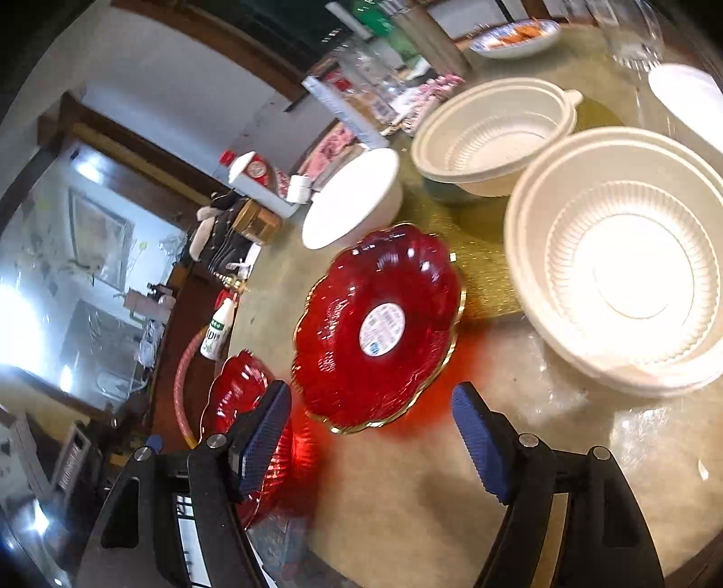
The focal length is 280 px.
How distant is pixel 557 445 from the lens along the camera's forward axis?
0.13m

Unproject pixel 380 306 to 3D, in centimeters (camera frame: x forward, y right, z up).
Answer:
(23.1, 1.0, 0.4)

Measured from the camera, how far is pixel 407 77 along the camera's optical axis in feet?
1.45

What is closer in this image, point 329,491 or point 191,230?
point 329,491

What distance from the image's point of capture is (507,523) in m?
0.04

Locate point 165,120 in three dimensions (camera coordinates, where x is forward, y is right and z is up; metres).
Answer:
(1.151, -1.371, 1.291)

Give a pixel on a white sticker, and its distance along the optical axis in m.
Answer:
[379,329], 0.220 m

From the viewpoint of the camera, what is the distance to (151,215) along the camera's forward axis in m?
1.28

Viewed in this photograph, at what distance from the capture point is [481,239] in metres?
0.20

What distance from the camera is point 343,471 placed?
0.23 metres

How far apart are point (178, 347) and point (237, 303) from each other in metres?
0.77

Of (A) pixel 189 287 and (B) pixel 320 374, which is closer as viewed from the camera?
(B) pixel 320 374

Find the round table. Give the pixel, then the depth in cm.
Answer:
(406, 488), 18.4 cm

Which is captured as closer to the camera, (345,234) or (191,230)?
(345,234)

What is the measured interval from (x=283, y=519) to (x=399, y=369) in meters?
0.20

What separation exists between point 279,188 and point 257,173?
5.3cm

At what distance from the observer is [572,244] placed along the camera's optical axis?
132 mm

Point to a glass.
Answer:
(633, 32)

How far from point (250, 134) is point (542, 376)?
6.317 feet

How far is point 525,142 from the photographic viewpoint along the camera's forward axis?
7.60 inches
